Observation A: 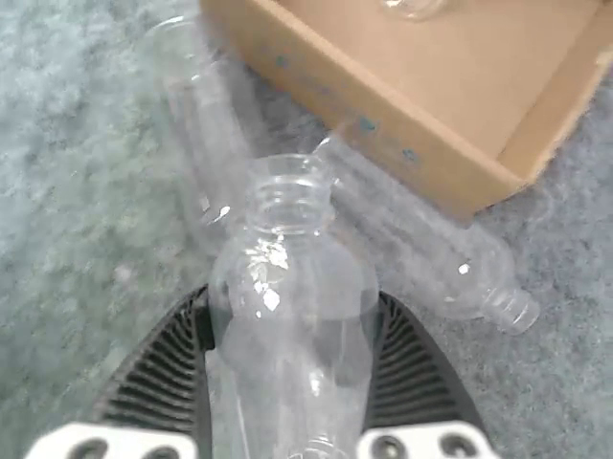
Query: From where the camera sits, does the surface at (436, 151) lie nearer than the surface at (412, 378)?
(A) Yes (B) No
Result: B
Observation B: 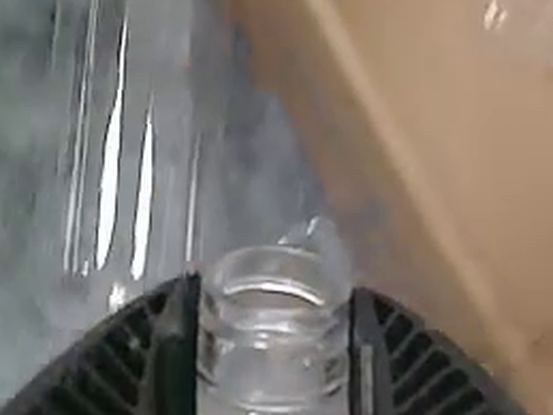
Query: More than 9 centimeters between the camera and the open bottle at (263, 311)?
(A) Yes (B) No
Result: A
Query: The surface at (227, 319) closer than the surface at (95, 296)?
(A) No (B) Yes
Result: B
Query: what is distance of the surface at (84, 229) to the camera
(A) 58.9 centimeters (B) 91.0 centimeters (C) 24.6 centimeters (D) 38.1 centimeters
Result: C
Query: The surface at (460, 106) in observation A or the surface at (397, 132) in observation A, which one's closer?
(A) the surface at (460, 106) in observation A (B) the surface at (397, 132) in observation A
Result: B
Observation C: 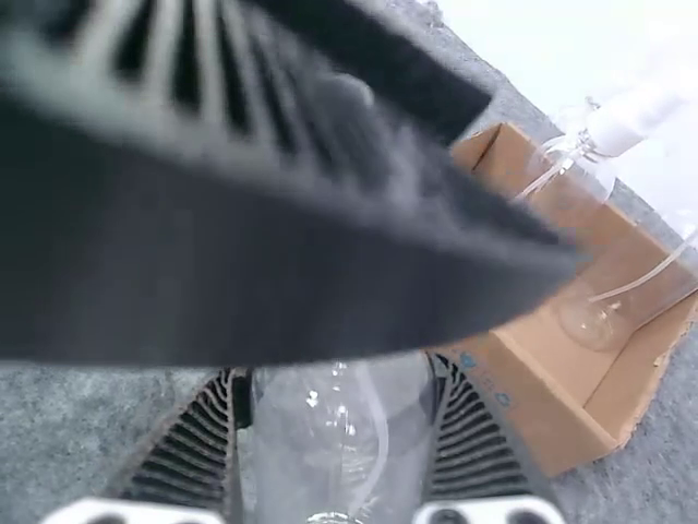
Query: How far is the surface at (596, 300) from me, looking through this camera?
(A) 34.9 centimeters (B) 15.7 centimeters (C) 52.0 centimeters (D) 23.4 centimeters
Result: A
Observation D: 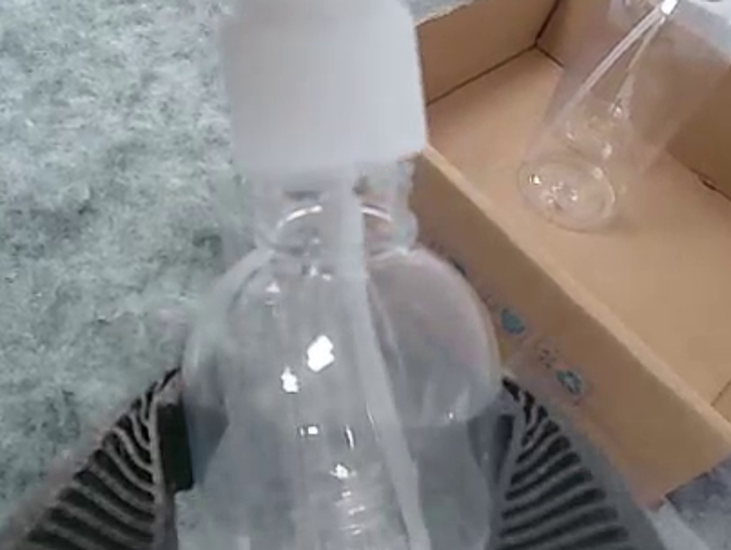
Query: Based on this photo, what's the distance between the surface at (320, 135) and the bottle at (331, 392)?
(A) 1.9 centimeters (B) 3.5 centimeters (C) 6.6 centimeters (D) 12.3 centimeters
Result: B
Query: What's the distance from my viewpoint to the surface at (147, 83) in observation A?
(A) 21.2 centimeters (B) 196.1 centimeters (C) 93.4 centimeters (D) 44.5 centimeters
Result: A
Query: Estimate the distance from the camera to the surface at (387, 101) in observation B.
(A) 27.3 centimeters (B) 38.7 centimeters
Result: A
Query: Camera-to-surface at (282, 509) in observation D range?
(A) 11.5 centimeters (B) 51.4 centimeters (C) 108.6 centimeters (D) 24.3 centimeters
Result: A
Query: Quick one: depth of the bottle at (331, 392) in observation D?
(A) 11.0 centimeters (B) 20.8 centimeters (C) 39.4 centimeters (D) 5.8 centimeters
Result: A
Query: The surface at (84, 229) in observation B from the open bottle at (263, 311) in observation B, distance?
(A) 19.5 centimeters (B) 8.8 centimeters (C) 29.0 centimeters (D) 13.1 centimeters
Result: D
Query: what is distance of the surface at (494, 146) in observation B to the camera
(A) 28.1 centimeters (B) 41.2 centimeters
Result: A
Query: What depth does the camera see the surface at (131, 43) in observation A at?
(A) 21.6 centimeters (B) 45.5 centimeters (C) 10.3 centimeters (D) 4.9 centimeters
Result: A
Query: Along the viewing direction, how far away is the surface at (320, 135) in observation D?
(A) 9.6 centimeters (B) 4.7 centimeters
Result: A
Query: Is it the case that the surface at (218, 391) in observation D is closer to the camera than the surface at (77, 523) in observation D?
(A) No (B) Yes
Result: A
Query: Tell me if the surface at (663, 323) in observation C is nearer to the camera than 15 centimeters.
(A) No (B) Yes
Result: A
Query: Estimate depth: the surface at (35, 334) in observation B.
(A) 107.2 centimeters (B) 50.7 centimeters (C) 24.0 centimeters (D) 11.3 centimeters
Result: C
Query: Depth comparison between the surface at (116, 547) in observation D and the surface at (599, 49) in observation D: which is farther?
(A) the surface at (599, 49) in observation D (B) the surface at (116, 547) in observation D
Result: A
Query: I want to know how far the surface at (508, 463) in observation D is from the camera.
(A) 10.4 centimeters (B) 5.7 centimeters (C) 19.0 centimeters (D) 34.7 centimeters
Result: A
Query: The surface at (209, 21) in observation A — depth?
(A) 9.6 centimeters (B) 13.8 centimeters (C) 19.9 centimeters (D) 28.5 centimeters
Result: C
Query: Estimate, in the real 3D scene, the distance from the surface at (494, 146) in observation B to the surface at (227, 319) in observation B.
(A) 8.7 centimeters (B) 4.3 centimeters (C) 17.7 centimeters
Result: C
